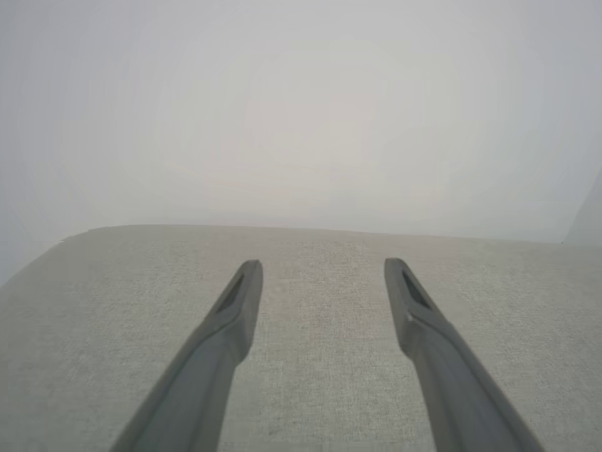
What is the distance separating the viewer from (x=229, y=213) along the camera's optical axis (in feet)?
2.171

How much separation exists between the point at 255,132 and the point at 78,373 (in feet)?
1.473

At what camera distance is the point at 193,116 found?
569 millimetres

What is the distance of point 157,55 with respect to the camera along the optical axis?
519mm

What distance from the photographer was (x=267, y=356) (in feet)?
0.860

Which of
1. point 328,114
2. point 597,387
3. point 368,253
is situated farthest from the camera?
point 328,114

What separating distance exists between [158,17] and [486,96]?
1.919 ft

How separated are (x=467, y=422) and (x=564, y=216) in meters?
0.868

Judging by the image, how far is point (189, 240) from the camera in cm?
43.4

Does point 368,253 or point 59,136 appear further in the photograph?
point 59,136

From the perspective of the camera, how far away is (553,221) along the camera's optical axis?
2.253ft

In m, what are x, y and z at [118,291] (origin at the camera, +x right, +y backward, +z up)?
(-0.190, -0.337, -0.068)

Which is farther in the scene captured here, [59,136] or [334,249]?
[59,136]

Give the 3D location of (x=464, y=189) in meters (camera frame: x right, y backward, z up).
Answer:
(0.355, -0.644, 0.078)

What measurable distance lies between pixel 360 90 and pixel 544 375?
0.489 metres

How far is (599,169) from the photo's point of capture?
0.623 meters

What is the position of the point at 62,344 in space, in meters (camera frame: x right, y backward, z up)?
(-0.202, -0.275, -0.101)

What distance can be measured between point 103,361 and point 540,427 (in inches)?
13.39

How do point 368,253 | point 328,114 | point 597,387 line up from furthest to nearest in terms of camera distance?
point 328,114 → point 368,253 → point 597,387

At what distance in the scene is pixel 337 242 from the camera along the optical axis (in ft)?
1.389

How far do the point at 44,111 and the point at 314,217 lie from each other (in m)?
0.526

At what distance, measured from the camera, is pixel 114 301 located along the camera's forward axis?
0.325 metres

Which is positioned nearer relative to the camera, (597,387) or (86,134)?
(597,387)
